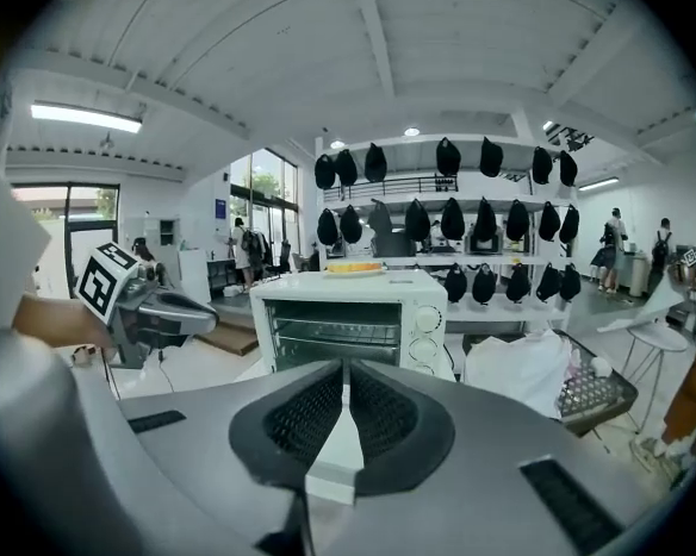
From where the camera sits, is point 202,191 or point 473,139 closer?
point 473,139

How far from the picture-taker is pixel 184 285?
2.495m

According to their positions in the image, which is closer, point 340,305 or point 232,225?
point 340,305

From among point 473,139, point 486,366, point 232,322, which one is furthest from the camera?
point 232,322

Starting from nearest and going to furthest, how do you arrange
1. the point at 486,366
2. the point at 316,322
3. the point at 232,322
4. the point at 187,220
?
1. the point at 316,322
2. the point at 486,366
3. the point at 232,322
4. the point at 187,220

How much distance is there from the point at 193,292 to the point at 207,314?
140.77 inches

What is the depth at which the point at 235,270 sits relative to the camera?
12.993ft

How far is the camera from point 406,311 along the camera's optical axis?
31.6 cm

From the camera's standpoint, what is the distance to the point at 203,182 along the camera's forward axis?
3026mm

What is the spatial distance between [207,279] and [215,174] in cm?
247.0

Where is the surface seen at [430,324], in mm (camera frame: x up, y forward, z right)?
(-82, 297, 146)

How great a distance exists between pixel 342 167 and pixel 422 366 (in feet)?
4.142

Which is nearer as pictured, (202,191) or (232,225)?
(202,191)

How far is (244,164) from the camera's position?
4191 millimetres

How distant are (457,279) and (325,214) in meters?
0.973

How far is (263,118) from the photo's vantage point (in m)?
1.739

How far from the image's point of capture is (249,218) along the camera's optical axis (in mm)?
4613

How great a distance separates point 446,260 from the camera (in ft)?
3.569

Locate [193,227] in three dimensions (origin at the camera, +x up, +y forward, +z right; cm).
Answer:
(101.7, 297.8, -318.8)

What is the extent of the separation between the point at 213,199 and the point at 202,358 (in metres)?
3.474

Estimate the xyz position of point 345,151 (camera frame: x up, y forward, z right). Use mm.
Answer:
(883, 1105, -21)

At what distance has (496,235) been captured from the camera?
117.7 centimetres

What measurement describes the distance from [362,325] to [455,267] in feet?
3.136
